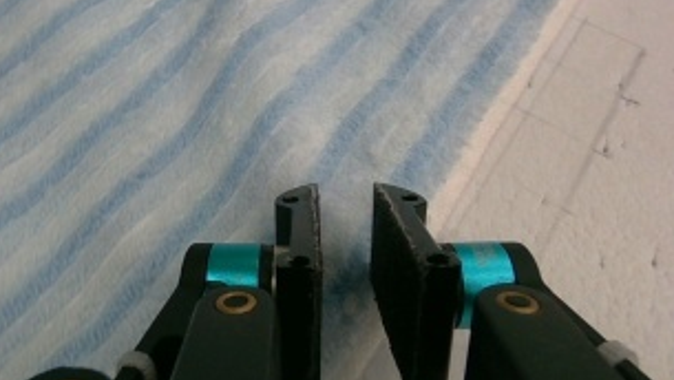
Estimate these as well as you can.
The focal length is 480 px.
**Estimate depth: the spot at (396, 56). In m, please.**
around 0.148 m

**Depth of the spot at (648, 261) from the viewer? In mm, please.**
around 123 mm

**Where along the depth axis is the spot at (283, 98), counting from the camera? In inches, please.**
around 5.3 in

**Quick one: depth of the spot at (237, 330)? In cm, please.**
around 5.9 cm

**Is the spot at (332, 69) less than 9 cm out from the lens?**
no

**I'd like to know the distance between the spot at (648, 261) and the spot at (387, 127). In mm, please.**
around 72 mm

